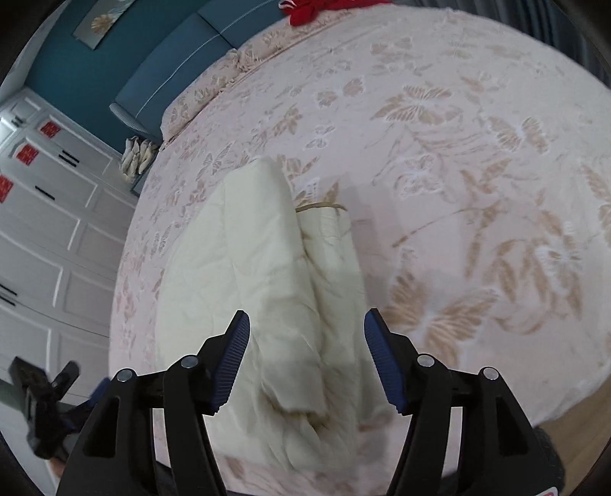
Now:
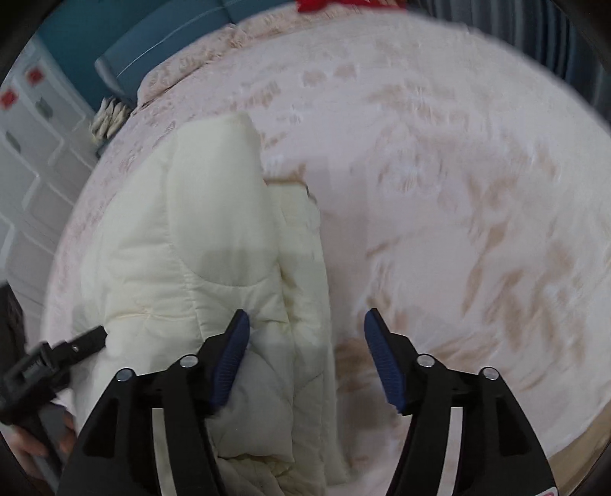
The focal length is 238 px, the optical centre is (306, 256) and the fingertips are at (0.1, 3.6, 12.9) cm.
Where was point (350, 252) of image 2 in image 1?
[379, 247]
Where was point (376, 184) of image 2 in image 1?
[393, 190]
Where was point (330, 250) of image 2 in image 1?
[364, 249]
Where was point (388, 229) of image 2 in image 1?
[406, 224]
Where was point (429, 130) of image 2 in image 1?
[430, 132]
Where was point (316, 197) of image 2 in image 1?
[348, 209]
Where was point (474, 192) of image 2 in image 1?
[471, 180]
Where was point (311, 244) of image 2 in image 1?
[347, 249]
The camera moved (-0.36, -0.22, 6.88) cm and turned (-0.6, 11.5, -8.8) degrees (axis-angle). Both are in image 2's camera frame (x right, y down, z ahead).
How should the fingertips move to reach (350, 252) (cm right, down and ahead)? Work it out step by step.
In image 1: (379, 247)
Lens distortion: too large to triangulate
Depth by eye ≈ 17.4 cm
Right of the camera = (x - centre x) · depth / focal length = (350 - 306) · 17.4 / 238 = 3.2 cm
Down from the camera = (y - centre y) · depth / focal length = (252 - 256) · 17.4 / 238 = -0.3 cm
From the fingertips = (right, down, depth) - fingertips = (3.2, -0.3, 17.4) - (0.1, 3.6, 12.9) = (3.1, -3.9, 4.5) cm
If I closed now, would that point be between the fingertips? no
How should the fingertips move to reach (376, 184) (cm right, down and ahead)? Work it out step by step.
In image 1: (393, 190)
Lens distortion: too large to triangulate
Depth by eye ≈ 19.6 cm
Right of the camera ≈ 6.1 cm
Down from the camera ≈ -6.3 cm
From the fingertips = (right, down, depth) - fingertips = (6.1, -6.3, 19.6) - (0.1, 3.6, 12.9) = (6.0, -9.9, 6.7) cm
If I closed now, would that point be between the fingertips? no
